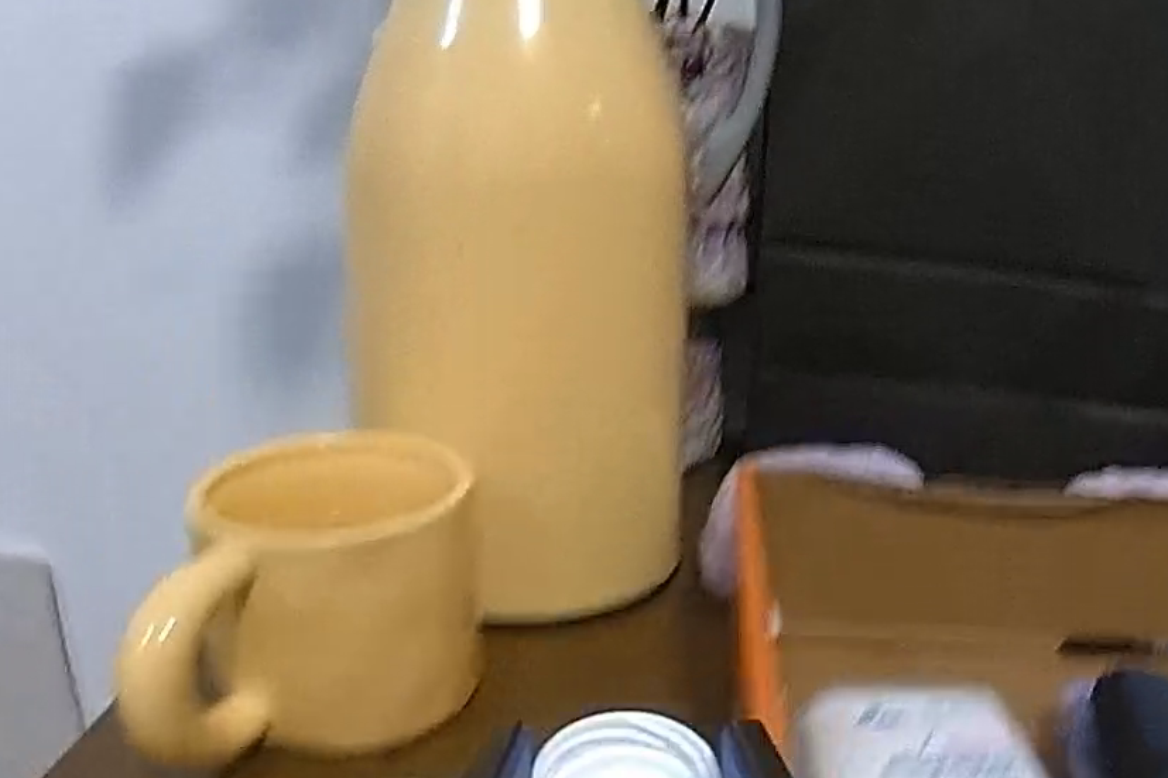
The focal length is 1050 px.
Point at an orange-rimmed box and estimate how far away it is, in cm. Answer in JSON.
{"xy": [750, 597], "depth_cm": 27.5}
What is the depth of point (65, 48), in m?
0.630
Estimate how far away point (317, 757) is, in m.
0.321
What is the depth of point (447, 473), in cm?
35.6
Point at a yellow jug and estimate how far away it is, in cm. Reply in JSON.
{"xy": [520, 287], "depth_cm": 36.6}
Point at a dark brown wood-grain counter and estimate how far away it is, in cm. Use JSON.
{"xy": [626, 654], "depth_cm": 38.9}
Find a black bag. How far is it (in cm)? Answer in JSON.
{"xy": [1004, 188], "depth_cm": 48.5}
